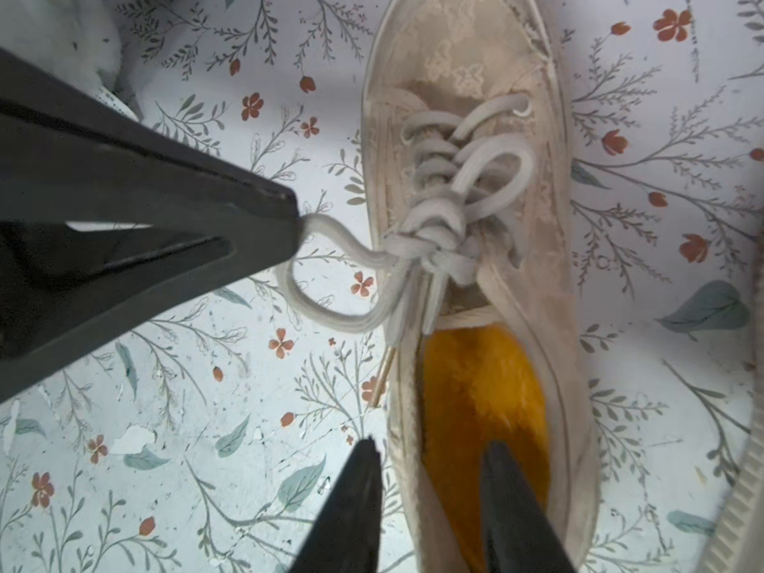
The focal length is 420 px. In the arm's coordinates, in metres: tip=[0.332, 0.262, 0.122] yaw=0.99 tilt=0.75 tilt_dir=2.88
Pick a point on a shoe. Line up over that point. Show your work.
Shoe: at (469, 72)
Where the gripper would land: (474, 425)
Error right in the image ~ -0.002 m
Error up in the image ~ 0.131 m
Image right, in the arm's axes = (cos(yaw), sin(yaw)) = (cos(0.99), sin(0.99)) = (0.549, 0.836)
Image up, in the arm's axes = (-sin(yaw), cos(yaw)) = (-0.836, 0.549)
Move = error right * image right + error up * image up = -0.002 * (0.549, 0.836) + 0.131 * (-0.836, 0.549) = (-0.111, 0.070) m
New position = tip + move = (0.332, 0.262) + (-0.111, 0.070) = (0.221, 0.332) m
Length of the move = sqrt((-0.111)**2 + 0.070**2) = 0.131 m
Lined up already (within 0.02 m)? 0.131 >= 0.02, so no
